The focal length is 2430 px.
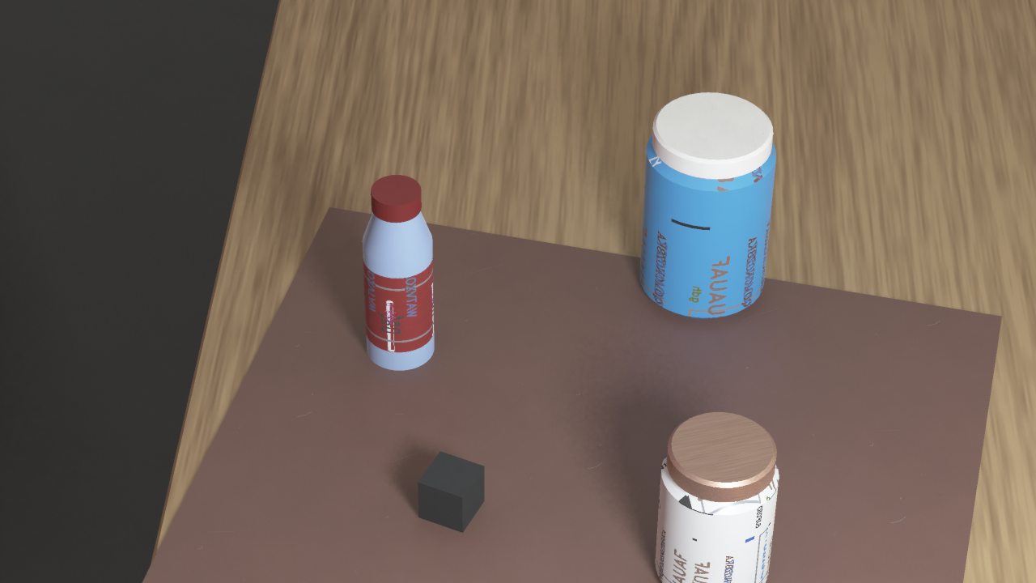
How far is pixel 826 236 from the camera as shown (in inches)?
63.80

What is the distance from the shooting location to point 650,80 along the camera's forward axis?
1.756 metres

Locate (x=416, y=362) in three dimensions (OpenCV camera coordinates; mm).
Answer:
(-63, 44, 1512)

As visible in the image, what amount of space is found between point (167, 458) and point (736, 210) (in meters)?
0.973

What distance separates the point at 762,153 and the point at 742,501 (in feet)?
0.859

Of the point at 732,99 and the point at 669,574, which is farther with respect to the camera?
the point at 732,99

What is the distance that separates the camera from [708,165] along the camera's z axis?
1471 millimetres

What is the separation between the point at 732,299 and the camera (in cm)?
153.9

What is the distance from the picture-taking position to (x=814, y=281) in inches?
62.37

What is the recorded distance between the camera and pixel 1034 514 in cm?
142.3

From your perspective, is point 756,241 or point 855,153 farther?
point 855,153

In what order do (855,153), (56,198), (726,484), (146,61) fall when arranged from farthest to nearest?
1. (146,61)
2. (56,198)
3. (855,153)
4. (726,484)

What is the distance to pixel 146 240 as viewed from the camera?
2.573 metres

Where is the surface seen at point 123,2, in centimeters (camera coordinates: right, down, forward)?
(-47.3, -34.6, 291.9)

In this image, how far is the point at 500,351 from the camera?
1527mm

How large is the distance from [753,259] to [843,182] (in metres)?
0.164

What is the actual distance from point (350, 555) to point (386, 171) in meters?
0.364
